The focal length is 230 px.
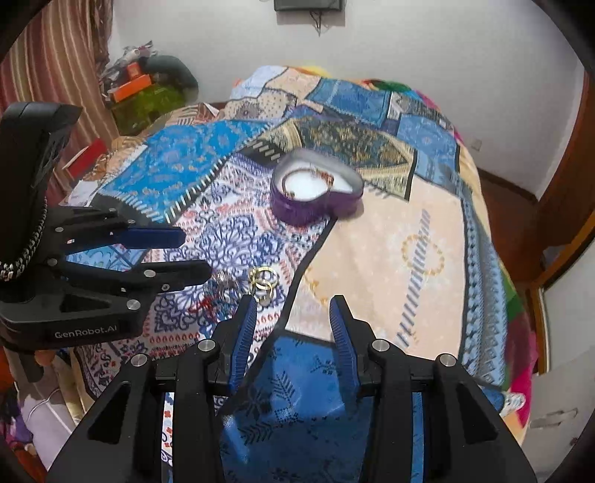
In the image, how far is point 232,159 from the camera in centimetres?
28.6

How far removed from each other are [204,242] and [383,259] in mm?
176

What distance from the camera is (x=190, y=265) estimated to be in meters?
0.13

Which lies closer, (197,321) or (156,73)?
(197,321)

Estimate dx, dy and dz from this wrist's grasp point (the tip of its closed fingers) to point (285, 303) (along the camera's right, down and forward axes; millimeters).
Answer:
(-5, 7, 41)

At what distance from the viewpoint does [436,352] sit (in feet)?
0.49

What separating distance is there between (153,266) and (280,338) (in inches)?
3.76

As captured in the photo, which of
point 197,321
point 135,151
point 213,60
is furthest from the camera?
point 213,60

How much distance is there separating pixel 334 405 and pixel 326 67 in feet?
5.18

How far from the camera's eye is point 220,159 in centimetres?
30.3

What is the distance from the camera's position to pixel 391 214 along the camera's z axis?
0.824ft

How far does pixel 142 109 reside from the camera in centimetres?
111.9

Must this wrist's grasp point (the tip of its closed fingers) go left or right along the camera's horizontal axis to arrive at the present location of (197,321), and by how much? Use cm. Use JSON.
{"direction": "left", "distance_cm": 7.1}

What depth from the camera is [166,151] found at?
1.110 feet

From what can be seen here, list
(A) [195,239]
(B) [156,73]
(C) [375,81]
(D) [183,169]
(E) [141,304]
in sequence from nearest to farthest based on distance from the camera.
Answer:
(E) [141,304], (A) [195,239], (D) [183,169], (C) [375,81], (B) [156,73]

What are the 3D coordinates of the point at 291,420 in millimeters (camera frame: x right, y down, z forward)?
(1, 97, 100)

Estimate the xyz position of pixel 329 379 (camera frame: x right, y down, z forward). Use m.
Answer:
(0.023, 0.078, 0.116)

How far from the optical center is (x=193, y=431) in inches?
1.51

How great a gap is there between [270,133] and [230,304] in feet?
0.82

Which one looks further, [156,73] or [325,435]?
[156,73]

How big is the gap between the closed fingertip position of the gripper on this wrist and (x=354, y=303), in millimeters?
67

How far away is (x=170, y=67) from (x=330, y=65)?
1.10 metres

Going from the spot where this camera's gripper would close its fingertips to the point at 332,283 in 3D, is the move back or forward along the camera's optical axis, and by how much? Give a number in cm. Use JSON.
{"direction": "forward", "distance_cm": 4.6}

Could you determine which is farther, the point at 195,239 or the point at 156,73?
the point at 156,73

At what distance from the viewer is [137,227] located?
0.15 metres

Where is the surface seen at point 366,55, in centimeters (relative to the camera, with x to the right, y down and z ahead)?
(46.3, -114.0, 96.8)

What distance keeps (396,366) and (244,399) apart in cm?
9.2
